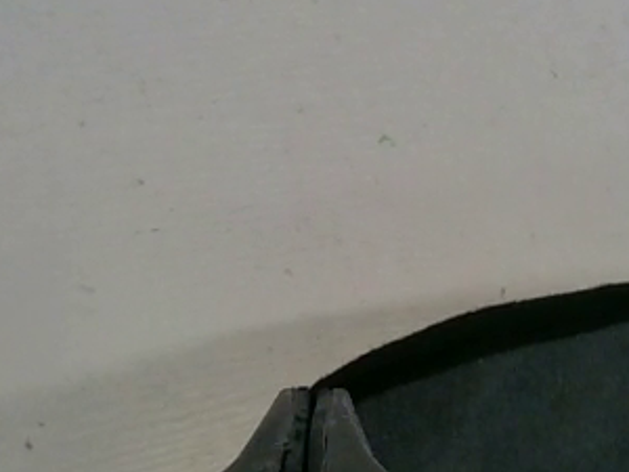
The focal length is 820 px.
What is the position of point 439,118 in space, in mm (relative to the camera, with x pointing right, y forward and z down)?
(48, 312, -45)

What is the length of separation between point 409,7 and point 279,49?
0.200 feet

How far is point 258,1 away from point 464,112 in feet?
0.29

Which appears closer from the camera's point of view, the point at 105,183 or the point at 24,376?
the point at 24,376

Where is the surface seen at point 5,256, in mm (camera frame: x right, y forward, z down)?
(-93, 253, 7)

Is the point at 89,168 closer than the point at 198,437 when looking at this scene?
No

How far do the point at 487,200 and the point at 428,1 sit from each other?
0.299 ft

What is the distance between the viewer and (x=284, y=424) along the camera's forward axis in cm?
12.5

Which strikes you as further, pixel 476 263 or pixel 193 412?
pixel 476 263

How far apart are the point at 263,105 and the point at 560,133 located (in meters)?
0.12

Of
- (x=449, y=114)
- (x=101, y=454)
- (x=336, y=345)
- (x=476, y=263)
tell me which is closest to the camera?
(x=101, y=454)

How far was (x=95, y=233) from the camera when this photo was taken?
26.2 centimetres

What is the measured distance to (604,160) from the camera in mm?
323

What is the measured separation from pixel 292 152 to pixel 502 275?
3.41 inches

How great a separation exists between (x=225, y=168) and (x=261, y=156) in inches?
0.54

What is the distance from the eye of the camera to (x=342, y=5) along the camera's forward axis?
12.77 inches

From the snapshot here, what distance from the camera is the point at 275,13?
12.41 inches

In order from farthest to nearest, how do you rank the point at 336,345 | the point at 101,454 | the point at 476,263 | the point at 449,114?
1. the point at 449,114
2. the point at 476,263
3. the point at 336,345
4. the point at 101,454

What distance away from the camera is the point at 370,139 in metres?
0.30

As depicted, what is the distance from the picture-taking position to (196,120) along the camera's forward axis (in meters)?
0.29

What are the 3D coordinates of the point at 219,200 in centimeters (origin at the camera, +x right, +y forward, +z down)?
(-3.2, 27.7, -1.2)

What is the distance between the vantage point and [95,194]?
268 millimetres

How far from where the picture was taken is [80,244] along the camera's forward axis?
0.26m
